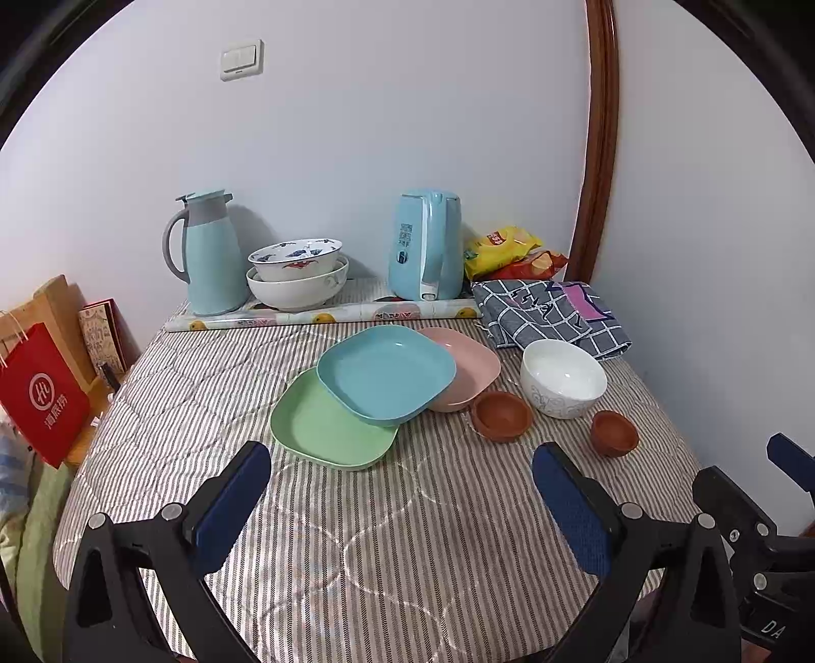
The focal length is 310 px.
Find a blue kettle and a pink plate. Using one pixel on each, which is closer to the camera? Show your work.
Blue kettle: pixel (426, 270), depth ≈ 49.5 cm
Pink plate: pixel (477, 362), depth ≈ 43.8 cm
Compare the depths: 43.8 < 49.5
Closer: pink plate
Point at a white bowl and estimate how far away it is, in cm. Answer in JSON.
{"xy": [561, 378], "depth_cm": 39.8}
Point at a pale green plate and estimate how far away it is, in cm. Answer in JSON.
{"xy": [312, 424], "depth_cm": 34.9}
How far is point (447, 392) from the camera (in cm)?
40.3
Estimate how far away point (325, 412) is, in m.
0.362
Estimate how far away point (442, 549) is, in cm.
24.3
